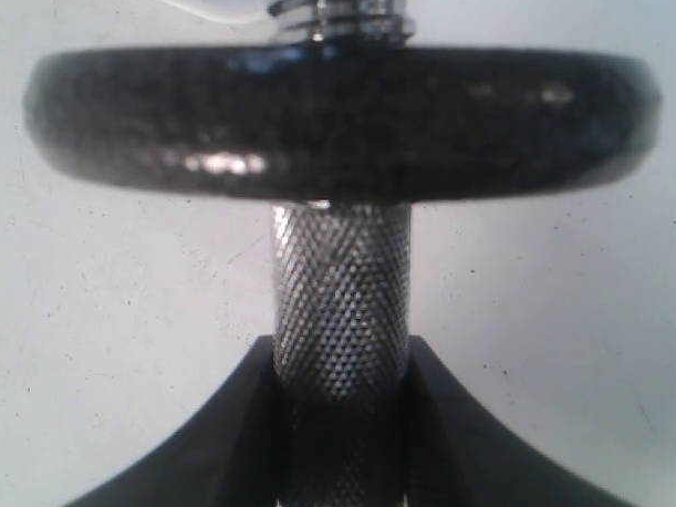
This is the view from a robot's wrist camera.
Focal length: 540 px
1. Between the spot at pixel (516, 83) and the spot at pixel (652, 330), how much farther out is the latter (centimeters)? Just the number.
9.8
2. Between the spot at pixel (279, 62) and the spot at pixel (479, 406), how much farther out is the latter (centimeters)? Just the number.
2.5
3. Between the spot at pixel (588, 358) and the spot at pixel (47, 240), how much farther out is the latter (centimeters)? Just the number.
5.9
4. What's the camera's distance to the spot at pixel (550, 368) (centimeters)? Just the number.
16.8
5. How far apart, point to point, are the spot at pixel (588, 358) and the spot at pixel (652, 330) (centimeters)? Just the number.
1.9
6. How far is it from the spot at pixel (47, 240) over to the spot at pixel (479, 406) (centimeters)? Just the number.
20.0
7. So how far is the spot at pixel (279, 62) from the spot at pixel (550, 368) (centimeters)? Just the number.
13.9
